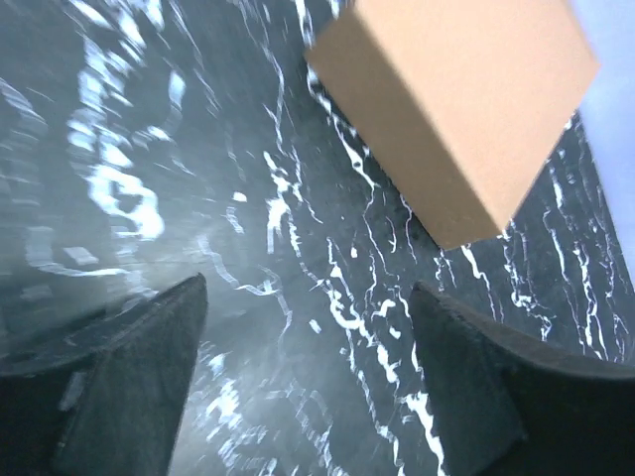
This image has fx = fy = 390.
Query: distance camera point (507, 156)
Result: Its depth is about 282 mm.
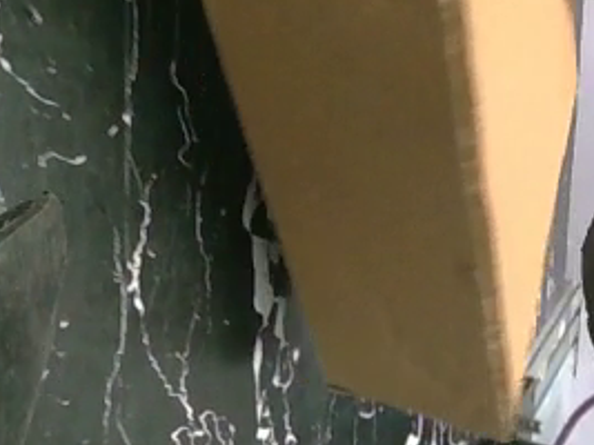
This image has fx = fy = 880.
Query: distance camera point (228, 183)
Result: Its depth is about 248 mm.
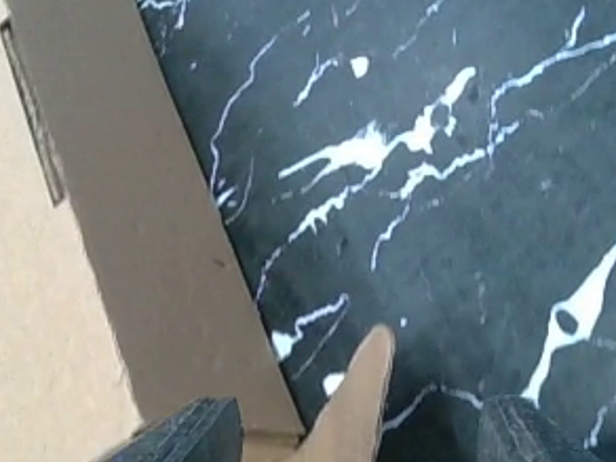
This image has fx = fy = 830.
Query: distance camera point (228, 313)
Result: Its depth is about 230 mm.
